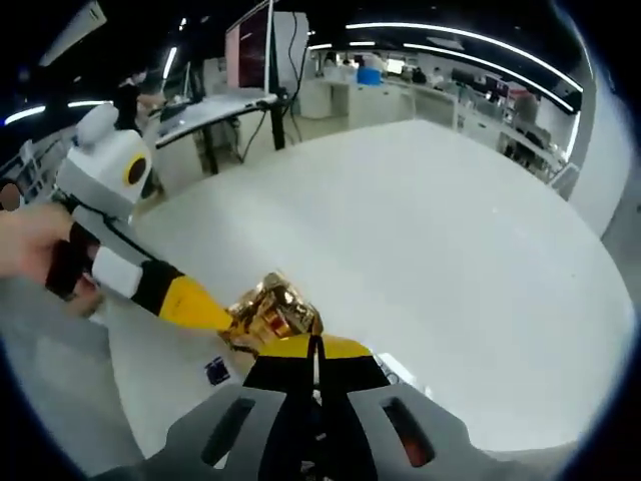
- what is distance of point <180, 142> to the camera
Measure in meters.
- Roughly 1.280 m.
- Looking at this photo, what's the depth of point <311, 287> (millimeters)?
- Roughly 209 mm.
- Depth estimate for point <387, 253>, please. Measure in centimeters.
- Roughly 23.6 cm.
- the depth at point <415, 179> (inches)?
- Roughly 14.1 in.
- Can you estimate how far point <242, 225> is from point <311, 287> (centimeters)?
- Roughly 13.7 cm.
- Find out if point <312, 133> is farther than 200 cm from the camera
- Yep.
